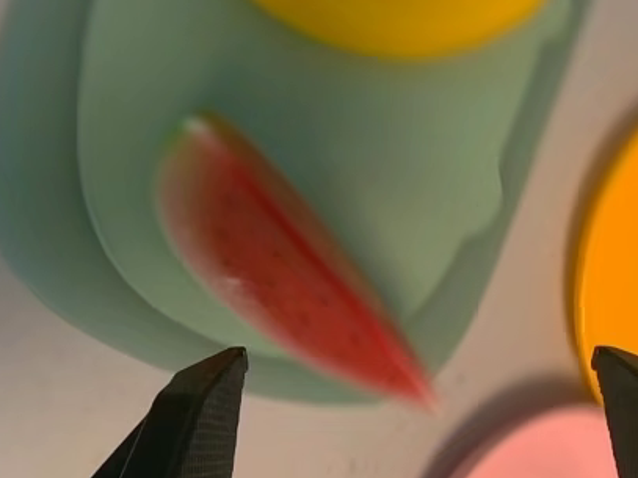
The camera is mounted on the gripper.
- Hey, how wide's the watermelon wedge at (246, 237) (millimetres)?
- The watermelon wedge at (246, 237) measures 47 mm across.
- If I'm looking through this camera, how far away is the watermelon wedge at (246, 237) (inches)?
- The camera is separated from the watermelon wedge at (246, 237) by 9.2 in.
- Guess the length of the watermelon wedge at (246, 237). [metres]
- Measured along its longest side, the watermelon wedge at (246, 237) is about 0.137 m.
